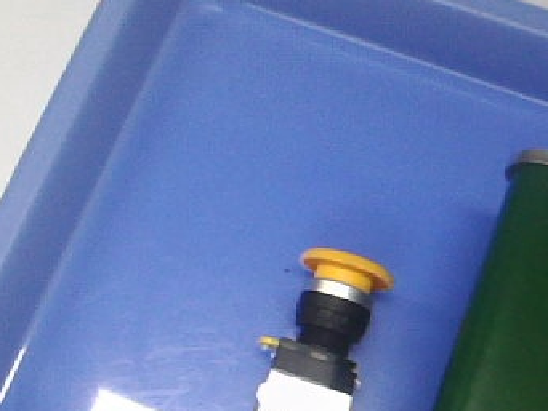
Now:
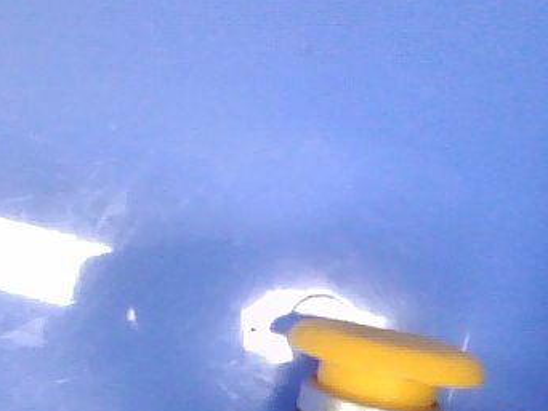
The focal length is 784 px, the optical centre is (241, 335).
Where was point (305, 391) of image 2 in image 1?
[308, 281]
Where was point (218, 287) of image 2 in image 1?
[274, 248]
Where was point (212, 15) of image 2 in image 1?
[287, 122]
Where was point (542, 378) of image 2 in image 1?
[446, 313]
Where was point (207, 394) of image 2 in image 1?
[260, 300]
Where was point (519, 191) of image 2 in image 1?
[440, 217]
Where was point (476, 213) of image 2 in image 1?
[416, 226]
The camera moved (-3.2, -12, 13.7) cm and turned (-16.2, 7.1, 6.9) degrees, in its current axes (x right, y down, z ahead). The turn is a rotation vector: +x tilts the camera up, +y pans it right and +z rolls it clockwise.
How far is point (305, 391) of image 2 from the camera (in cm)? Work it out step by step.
Same point in image 1: (308, 281)
Lens distortion: small
Corrected for the turn = (308, 281) rotated by (16.2, -7.1, -6.9) degrees = (190, 46)
Shift in y = 46 − 391 = -345 px
Pixels from centre = 46 − 335 = -289 px
Depth = (focal length × move down − pixels from centre × move ahead) ÷ shift = (784 × (-12) − (-289) × 13.7) ÷ (-345) = (-9408 − (-3959.3)) ÷ (-345) = -5448.7 ÷ (-345) = 15.8 cm
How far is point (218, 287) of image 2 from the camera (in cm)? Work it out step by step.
Same point in image 1: (274, 248)
Lens distortion: small
Corrected for the turn = (274, 248) rotated by (16.2, -7.1, -6.9) degrees = (149, 12)
Shift in y = 12 − 287 = -275 px
Pixels from centre = 12 − 335 = -323 px
Depth = (focal length × move down − pixels from centre × move ahead) ÷ shift = (784 × (-12) − (-323) × 13.7) ÷ (-275) = (-9408 − (-4425.1)) ÷ (-275) = -4982.9 ÷ (-275) = 18.1 cm
